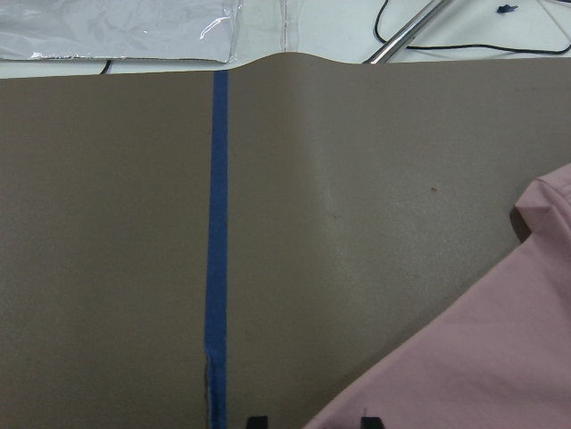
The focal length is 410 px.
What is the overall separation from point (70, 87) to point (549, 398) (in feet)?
1.066

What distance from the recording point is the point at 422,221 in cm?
22.3

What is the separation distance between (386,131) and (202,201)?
123mm

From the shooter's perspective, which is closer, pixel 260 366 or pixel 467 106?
pixel 260 366

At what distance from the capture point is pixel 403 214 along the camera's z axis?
0.226m

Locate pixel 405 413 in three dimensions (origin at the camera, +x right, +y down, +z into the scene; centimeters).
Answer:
(4.9, 8.0, 16.9)

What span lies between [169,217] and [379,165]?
0.124 metres

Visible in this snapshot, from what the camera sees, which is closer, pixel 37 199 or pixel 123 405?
pixel 123 405

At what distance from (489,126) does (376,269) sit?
0.437 feet

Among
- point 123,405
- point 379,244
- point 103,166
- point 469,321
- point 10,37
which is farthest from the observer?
point 10,37

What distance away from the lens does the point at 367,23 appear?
1.706ft

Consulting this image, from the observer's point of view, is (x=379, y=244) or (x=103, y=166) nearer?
(x=379, y=244)

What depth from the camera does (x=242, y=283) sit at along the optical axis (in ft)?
0.661

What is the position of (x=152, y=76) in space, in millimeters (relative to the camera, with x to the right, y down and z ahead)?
(-94, -98, 291)

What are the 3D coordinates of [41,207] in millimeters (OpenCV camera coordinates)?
(-134, -5, 226)

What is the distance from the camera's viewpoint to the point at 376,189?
0.235m

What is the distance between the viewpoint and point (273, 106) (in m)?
0.272

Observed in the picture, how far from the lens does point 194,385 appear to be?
0.575 feet

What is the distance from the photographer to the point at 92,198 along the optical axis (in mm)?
230

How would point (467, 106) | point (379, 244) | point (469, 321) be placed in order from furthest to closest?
1. point (467, 106)
2. point (379, 244)
3. point (469, 321)

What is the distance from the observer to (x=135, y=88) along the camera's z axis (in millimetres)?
282

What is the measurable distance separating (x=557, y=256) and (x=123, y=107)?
0.880ft

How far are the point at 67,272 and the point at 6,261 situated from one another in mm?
33
